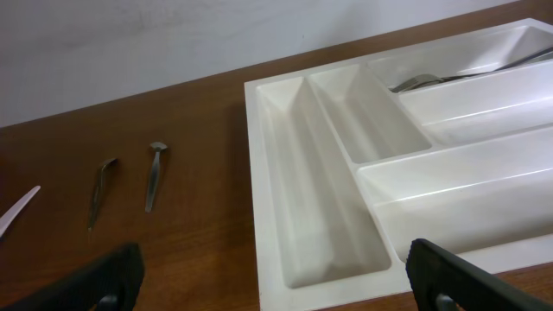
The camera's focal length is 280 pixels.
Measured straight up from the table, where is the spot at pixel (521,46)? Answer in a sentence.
Measured up from the table, the spot at pixel (521,46) is at 21 mm.
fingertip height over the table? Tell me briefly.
The tool tip's height over the table is 147 mm.
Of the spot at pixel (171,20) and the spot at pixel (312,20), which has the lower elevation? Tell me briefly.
The one that's lower is the spot at pixel (312,20).
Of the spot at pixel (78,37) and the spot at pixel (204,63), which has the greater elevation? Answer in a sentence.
Of the spot at pixel (78,37) and the spot at pixel (204,63), the spot at pixel (78,37) is higher.
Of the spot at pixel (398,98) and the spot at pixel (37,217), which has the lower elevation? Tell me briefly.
The one that's lower is the spot at pixel (37,217).
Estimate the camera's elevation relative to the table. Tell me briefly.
The camera is 233 mm above the table.
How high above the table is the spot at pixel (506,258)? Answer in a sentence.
Measured up from the table, the spot at pixel (506,258) is at 17 mm.
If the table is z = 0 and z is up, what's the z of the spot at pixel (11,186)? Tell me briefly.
The spot at pixel (11,186) is 0 mm above the table.
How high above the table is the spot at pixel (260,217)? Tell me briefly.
The spot at pixel (260,217) is 35 mm above the table.
